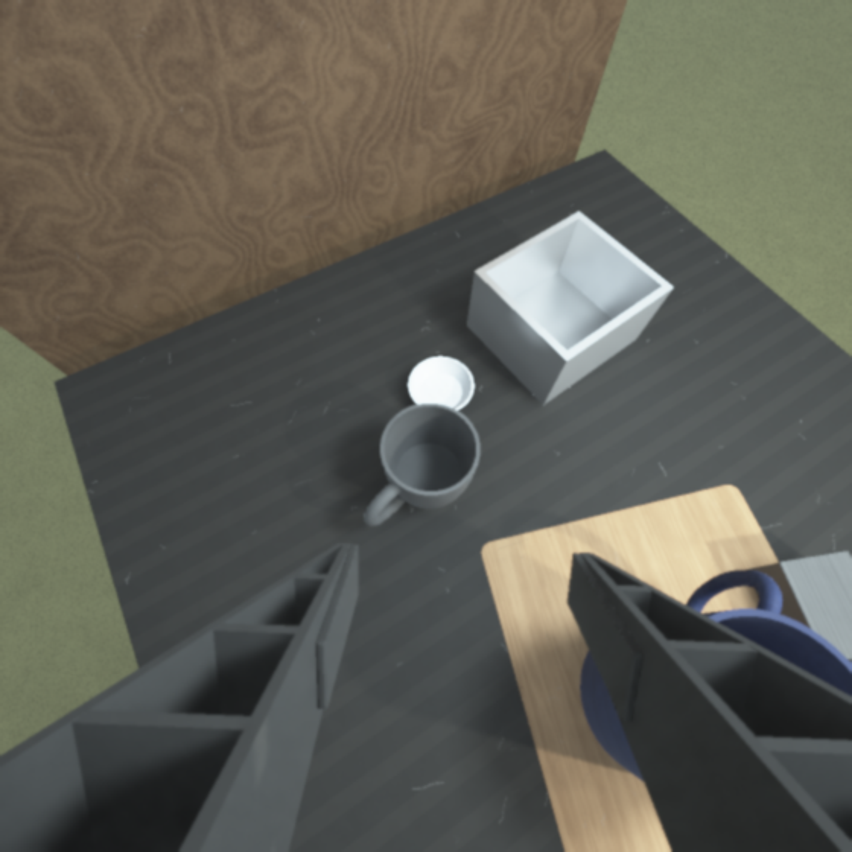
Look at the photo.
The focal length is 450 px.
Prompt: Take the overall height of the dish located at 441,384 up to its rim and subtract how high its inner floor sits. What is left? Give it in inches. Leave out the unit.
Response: 0.5

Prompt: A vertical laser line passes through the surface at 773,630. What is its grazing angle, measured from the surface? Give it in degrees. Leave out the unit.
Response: 1

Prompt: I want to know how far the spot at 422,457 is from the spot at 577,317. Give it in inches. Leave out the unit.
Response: 8.3

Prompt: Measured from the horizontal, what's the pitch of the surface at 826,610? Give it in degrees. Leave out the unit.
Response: 0

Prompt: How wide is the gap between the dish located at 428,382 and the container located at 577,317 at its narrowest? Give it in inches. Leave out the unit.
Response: 1.6

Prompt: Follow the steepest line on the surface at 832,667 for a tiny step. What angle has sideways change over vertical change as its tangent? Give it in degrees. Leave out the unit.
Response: 1

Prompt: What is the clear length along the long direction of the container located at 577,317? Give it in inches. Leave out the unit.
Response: 4.3

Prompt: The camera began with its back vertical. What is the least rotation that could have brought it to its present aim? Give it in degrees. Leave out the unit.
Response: 65

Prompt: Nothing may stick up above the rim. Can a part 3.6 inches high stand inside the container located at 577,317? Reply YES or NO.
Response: NO

